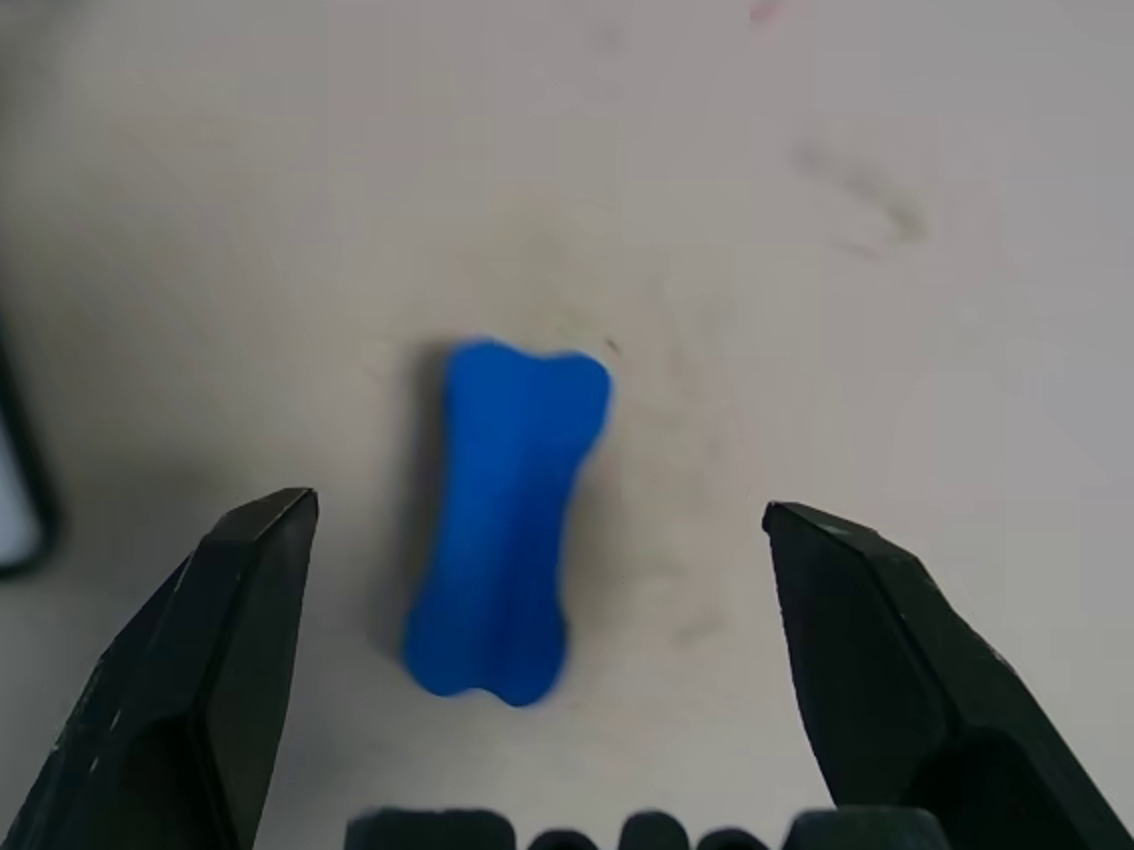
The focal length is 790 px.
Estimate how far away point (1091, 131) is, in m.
0.18
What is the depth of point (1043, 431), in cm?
16.6
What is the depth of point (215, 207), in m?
0.17
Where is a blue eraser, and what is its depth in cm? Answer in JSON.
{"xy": [507, 527], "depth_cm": 15.6}
